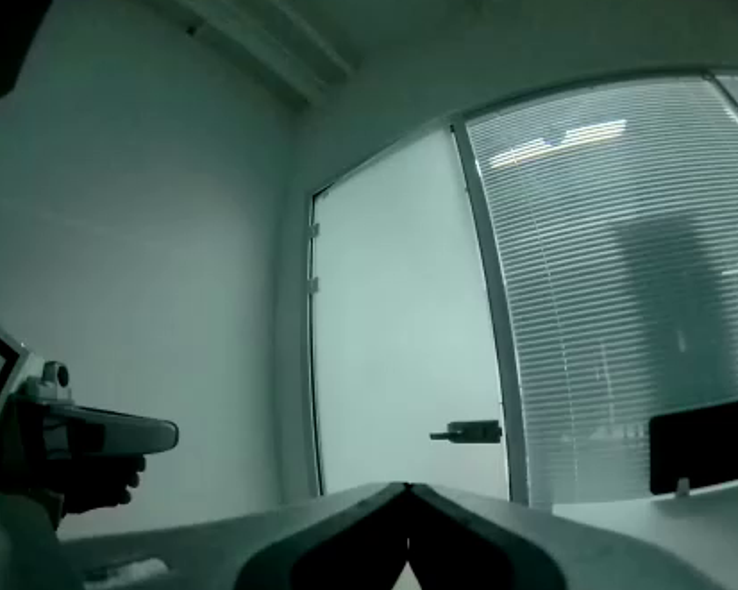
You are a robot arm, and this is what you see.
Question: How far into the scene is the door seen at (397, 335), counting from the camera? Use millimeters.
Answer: 1035 mm

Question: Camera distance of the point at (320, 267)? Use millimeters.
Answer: 1426 mm

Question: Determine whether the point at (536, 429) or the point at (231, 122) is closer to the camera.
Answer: the point at (536, 429)

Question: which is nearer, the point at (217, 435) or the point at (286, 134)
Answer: the point at (217, 435)

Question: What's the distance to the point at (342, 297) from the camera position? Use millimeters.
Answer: 1273 mm

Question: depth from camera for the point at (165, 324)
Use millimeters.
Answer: 1091 mm

